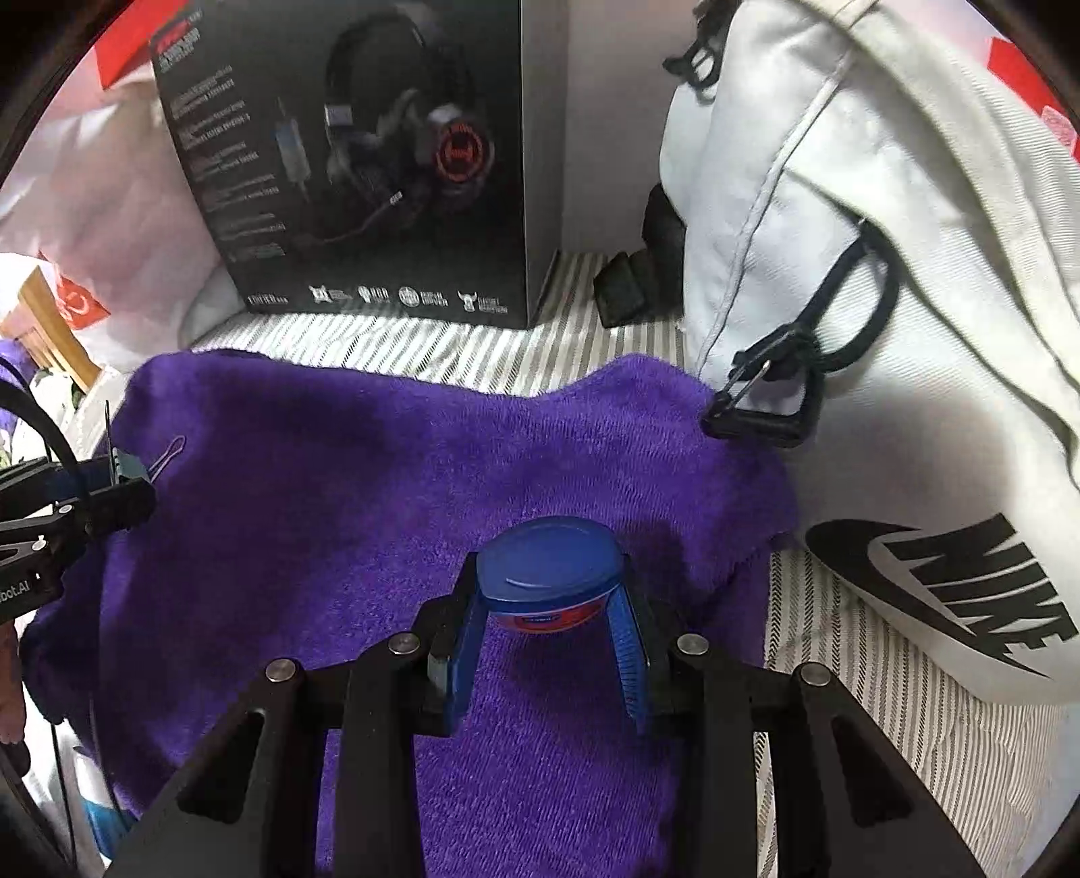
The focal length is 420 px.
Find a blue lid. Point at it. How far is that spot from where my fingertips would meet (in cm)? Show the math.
Where the fingertips would meet: pixel (552, 574), depth: about 12.9 cm
Blue lid: pixel (557, 562), depth: about 9.6 cm
Forward = object depth - fingertip depth = 9.6 - 12.9 = -3.3 cm
Right of the fingertips: about 0.1 cm
Down from the fingertips: about -1.2 cm
Straight-line distance = sqrt(forward^2 + right^2 + down^2) = sqrt((-3.3)^2 + 0.1^2 + (-1.2)^2) = 3.5 cm
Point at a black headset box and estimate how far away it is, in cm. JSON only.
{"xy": [372, 153], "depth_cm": 13.0}
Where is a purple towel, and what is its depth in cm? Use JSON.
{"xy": [320, 501], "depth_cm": 15.1}
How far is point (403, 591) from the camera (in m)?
0.14
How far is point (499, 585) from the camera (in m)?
0.09
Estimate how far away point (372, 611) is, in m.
0.13
